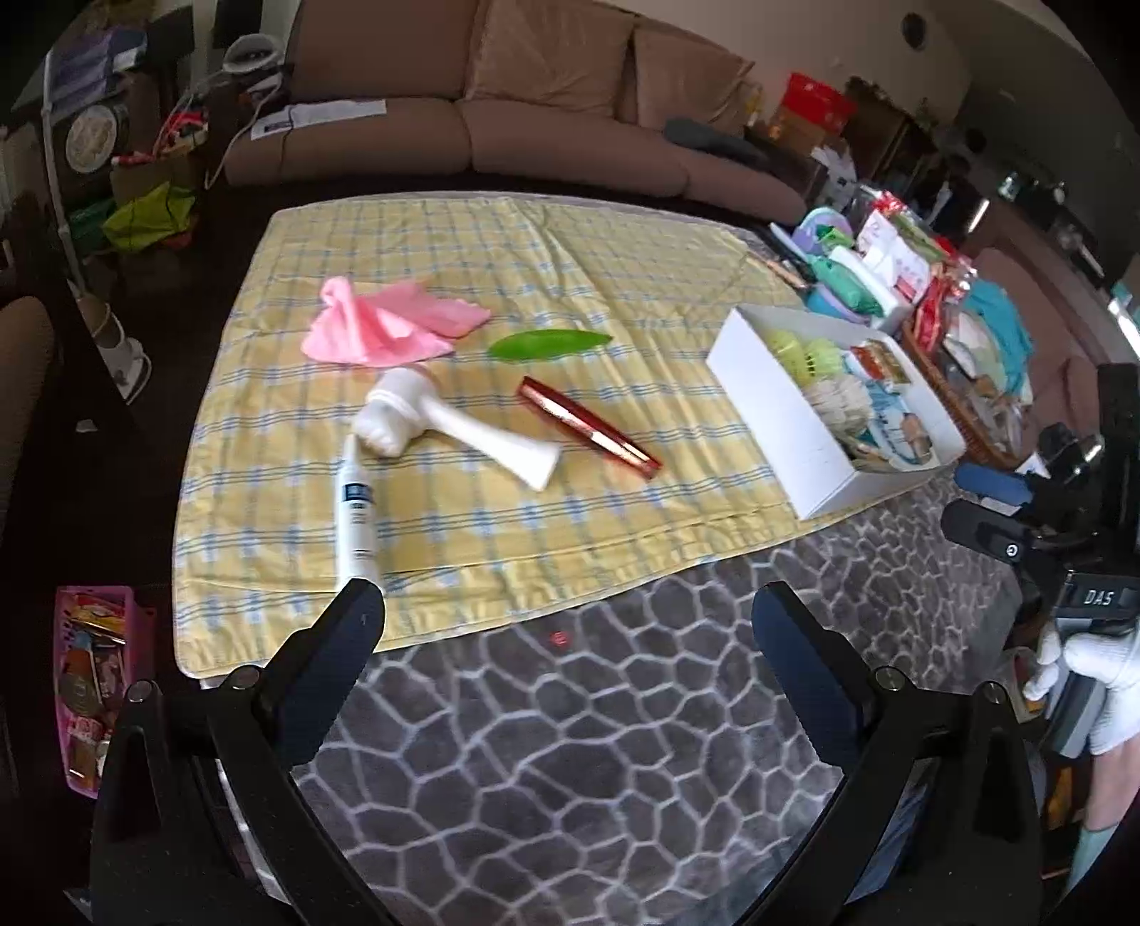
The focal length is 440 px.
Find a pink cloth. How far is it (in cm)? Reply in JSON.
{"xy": [389, 328], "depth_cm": 28.6}
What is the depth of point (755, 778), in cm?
19.3
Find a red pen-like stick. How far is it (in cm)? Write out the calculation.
Pixel: (588, 427)
Edge pixels: (521, 382), (655, 472)
Size in pixels = sqrt((655 - 521)^2 + (472 - 382)^2) = 161 px
Real size ≈ 11.2 cm
Distance = focal length * real size / size in pixels = 440 * 11.2 / 161 = 30.6 cm
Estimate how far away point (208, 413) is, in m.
0.239
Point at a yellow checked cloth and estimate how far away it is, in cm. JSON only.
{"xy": [499, 513], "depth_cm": 25.8}
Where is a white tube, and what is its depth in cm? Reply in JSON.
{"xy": [357, 513], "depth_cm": 21.3}
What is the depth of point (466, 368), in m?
0.320
